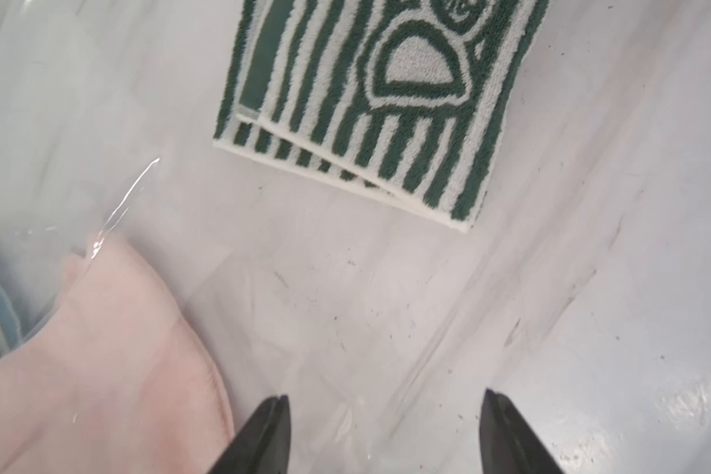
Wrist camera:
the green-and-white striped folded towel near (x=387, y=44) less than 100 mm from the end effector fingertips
no

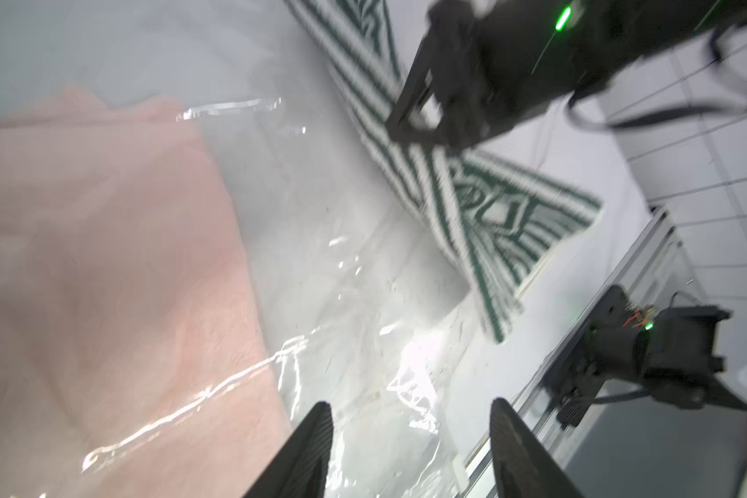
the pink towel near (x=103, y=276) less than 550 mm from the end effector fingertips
yes

